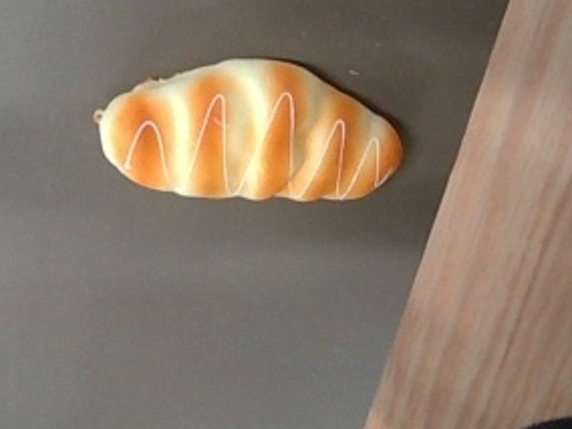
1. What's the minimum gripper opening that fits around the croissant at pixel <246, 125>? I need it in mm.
Measured across, the croissant at pixel <246, 125> comes to 59 mm.
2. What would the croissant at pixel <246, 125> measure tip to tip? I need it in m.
The longest measurement of the croissant at pixel <246, 125> is around 0.131 m.
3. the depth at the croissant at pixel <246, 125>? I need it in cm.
The distance between the lens and the croissant at pixel <246, 125> is 32.2 cm.
